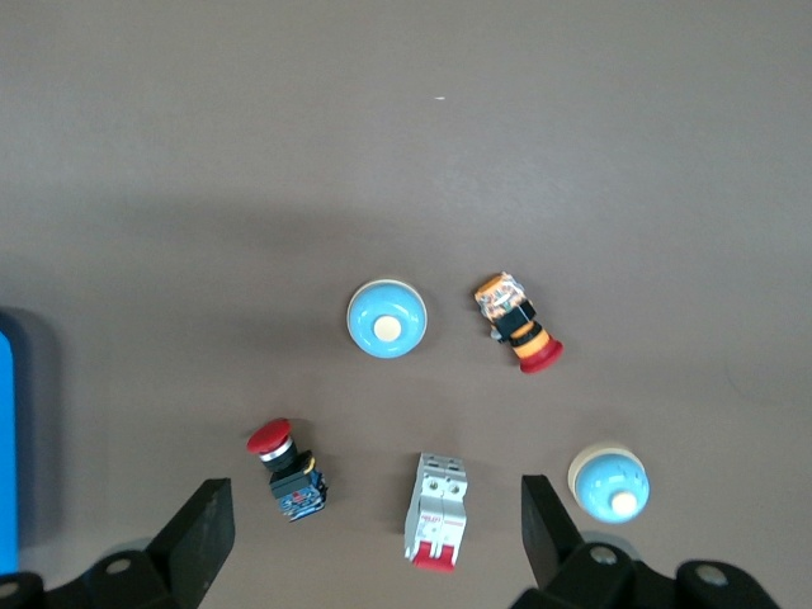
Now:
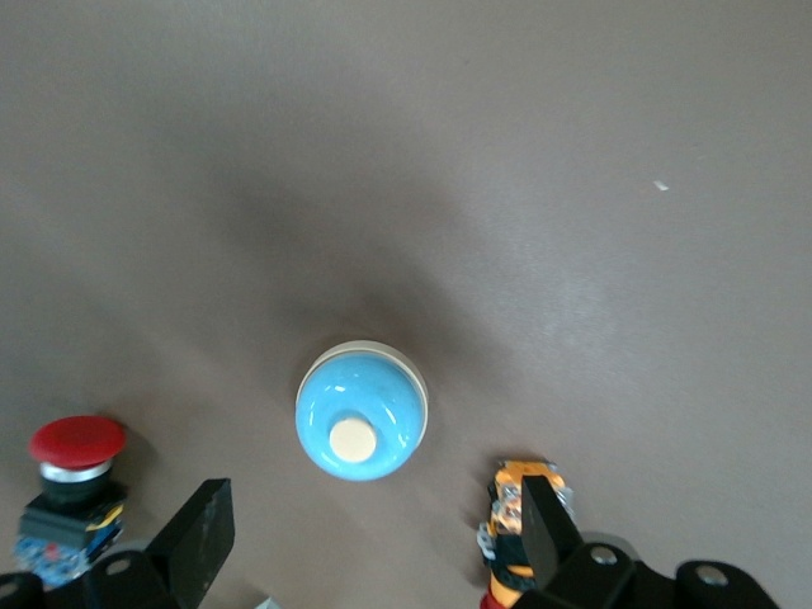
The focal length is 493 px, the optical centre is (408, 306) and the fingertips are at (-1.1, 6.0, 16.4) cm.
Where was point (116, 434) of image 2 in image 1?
[282, 425]
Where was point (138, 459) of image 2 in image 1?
[303, 430]
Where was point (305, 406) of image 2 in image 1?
[356, 333]
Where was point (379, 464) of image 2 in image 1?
[410, 335]
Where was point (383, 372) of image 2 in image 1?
[381, 289]
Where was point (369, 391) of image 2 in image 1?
[379, 301]
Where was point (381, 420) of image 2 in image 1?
[394, 311]
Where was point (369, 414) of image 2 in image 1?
[386, 311]
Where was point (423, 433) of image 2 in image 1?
[424, 307]
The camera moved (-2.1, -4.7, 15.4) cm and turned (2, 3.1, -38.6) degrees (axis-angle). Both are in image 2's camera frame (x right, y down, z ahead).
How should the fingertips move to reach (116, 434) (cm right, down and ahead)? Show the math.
Match in image 1: (282, 425)
Lens distortion: small
Without the rotation = (282, 425) rotated by (-2, -3.1, 38.6) degrees = (200, 328)
Shift in y = 328 - 434 = -106 px
Pixels from centre = 328 - 306 = 22 px
Depth = (focal length * move down - pixels from centre * move ahead) / shift = (493 * (-4.7) - 22 * 15.4) / (-106) = (-2317.1 - 338.8) / (-106) = -2655.9 / (-106) = 25.1 cm
Right of the camera ~ -15.1 cm
Down from the camera ~ 6.6 cm
From the fingertips = (right, down, depth) - fingertips = (-15.1, 6.6, 25.1) - (-1.1, 6.0, 16.4) = (-14.0, 0.6, 8.7) cm
Between the fingers? no
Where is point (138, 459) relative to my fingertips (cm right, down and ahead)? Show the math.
Match in image 1: (303, 430)
Lens distortion: small
Without the rotation = (303, 430) rotated by (-2, -3.1, 38.6) degrees = (214, 345)
Shift in y = 345 - 459 = -114 px
Pixels from centre = 345 - 306 = 39 px
Depth = (focal length * move down - pixels from centre * move ahead) / shift = (493 * (-4.7) - 39 * 15.4) / (-114) = (-2317.1 - 600.6) / (-114) = -2917.7 / (-114) = 25.6 cm
Right of the camera ~ -14.2 cm
Down from the camera ~ 8.1 cm
From the fingertips = (right, down, depth) - fingertips = (-14.2, 8.1, 25.6) - (-1.1, 6.0, 16.4) = (-13.1, 2.1, 9.2) cm
Between the fingers? no
